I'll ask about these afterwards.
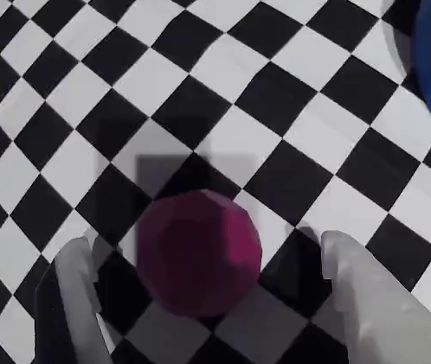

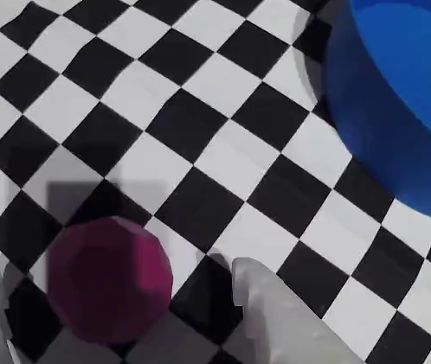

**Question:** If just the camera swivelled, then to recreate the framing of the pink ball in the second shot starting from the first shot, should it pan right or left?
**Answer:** right

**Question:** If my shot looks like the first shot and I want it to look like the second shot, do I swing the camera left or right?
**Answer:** right

